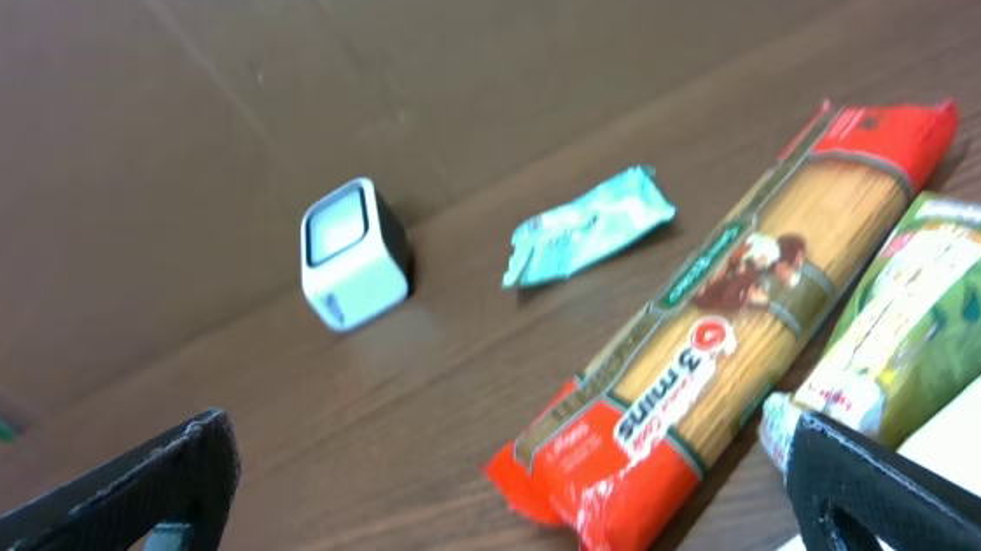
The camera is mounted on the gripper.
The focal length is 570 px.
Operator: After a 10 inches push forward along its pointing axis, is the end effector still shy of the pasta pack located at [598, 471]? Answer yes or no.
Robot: No
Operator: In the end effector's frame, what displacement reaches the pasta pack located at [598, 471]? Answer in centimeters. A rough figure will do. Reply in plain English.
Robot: In the tool frame, the offset from the fingertips to the pasta pack located at [598, 471] is 4 centimeters right, 12 centimeters down and 10 centimeters forward.
